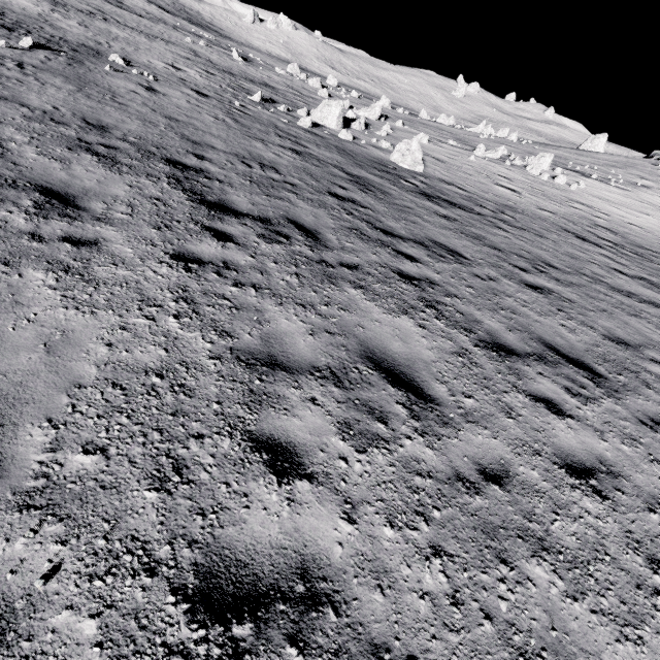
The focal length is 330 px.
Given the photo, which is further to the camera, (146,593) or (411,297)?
(411,297)

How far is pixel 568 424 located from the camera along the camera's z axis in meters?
4.63

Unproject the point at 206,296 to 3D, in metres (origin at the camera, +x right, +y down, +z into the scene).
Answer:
(-1.61, -0.44, 4.30)

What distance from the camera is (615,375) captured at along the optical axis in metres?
6.20

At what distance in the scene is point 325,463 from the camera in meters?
3.03

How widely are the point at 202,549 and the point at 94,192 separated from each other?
5.77 meters

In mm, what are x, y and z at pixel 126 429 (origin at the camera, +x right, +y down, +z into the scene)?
(-1673, 818, 2711)

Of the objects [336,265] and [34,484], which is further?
[336,265]

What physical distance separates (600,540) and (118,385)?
4928mm

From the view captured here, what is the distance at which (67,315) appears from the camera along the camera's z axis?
3.40 metres

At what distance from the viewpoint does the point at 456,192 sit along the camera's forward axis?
14883mm

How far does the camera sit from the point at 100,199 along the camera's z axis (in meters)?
5.32

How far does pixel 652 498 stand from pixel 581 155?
46.9 m

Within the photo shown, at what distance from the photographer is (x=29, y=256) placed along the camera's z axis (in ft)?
12.7

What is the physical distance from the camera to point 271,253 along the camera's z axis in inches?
225

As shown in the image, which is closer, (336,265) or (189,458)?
(189,458)

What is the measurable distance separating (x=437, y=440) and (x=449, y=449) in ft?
0.46

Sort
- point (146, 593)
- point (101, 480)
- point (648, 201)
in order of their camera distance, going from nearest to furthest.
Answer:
point (146, 593)
point (101, 480)
point (648, 201)

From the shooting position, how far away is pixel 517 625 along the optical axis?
8.21ft

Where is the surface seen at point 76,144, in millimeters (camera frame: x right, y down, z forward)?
(-5086, -3718, 6629)

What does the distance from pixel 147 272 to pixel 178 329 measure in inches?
45.5

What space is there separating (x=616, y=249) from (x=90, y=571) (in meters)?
20.2

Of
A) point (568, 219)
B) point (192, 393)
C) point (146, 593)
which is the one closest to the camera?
point (146, 593)
